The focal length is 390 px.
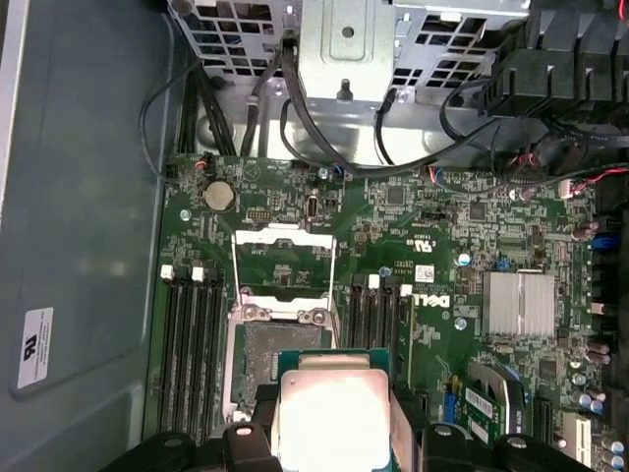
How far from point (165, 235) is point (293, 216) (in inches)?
3.54

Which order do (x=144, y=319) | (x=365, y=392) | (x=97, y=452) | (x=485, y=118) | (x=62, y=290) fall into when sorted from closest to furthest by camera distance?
(x=365, y=392) → (x=62, y=290) → (x=97, y=452) → (x=144, y=319) → (x=485, y=118)

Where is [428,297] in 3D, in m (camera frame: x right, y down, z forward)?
(0.080, 0.040, 0.268)

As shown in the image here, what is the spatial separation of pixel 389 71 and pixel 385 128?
9.6 centimetres

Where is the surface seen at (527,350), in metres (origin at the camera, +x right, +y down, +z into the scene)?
(0.147, 0.076, 0.265)

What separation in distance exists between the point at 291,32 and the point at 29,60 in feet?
0.46

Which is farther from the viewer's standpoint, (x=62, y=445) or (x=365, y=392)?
(x=62, y=445)

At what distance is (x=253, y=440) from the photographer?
0.10 meters

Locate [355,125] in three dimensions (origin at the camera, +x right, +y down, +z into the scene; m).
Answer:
(0.032, -0.086, 0.293)

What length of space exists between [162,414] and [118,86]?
0.676 feet

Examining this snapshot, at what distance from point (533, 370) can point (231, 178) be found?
247mm

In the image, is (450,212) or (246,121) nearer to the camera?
(450,212)

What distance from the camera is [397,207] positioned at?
0.898 feet

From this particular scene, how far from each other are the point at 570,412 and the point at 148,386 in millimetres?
285

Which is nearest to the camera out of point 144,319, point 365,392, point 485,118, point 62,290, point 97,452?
point 365,392

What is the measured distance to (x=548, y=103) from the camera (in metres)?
0.21

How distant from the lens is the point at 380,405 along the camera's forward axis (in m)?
0.15

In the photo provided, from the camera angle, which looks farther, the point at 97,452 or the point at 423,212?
the point at 423,212

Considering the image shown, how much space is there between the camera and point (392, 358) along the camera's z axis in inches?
10.22

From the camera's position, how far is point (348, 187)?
275 mm

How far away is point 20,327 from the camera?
147 millimetres

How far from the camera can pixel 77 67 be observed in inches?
6.53

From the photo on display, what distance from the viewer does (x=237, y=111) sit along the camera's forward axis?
0.30m
